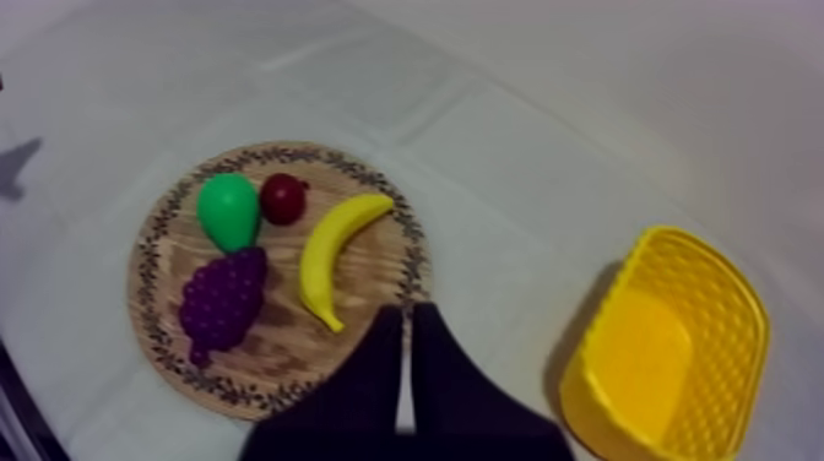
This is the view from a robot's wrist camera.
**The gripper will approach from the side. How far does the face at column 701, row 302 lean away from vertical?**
9°

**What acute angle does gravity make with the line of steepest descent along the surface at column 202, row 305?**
86°

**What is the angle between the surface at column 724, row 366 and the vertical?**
15°

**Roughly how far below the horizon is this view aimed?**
57°

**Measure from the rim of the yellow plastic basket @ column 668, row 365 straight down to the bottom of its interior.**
105 millimetres

